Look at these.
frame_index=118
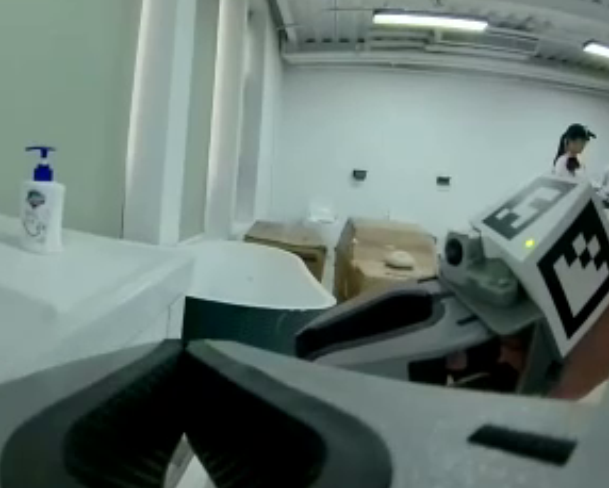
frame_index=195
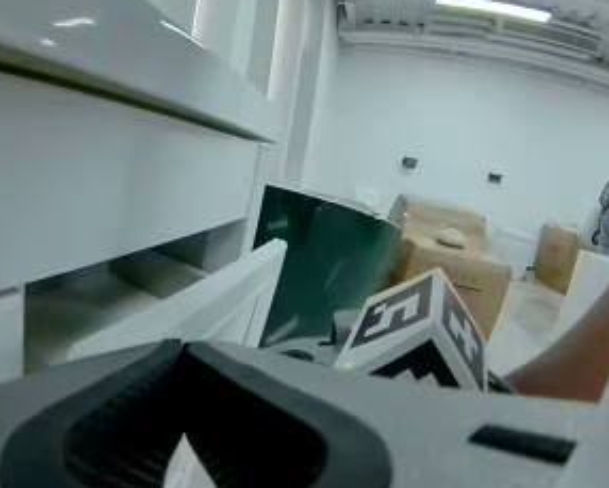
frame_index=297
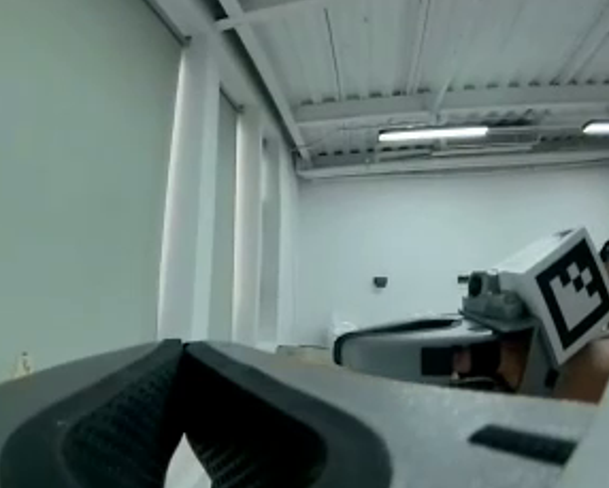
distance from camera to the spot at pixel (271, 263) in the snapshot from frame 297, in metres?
3.53 m
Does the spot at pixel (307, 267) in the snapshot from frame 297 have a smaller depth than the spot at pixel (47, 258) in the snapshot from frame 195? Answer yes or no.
no
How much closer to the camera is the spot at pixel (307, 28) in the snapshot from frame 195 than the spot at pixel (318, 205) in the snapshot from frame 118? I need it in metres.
1.60 m
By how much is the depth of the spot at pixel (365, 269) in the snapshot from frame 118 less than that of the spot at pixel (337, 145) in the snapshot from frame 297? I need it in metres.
2.67 m
